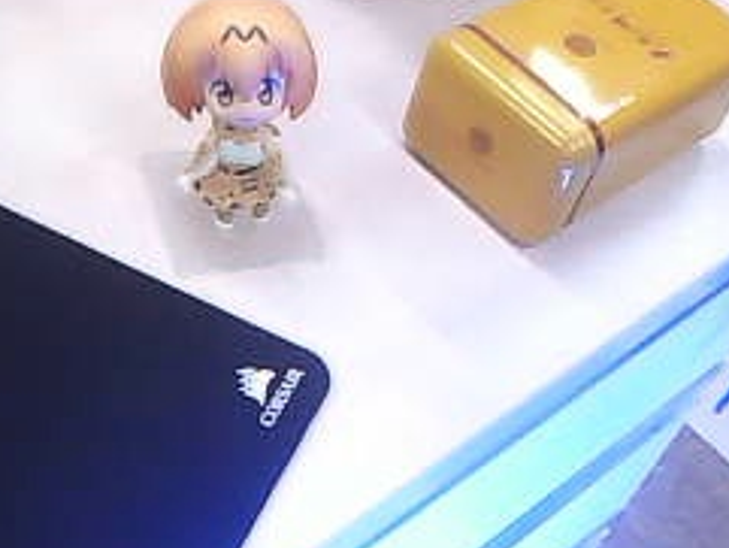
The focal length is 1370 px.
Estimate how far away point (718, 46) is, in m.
0.588
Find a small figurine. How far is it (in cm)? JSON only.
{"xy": [240, 65], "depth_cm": 47.5}
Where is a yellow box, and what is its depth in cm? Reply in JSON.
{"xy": [552, 101], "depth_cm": 54.2}
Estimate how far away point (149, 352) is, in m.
0.495
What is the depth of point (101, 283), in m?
0.511
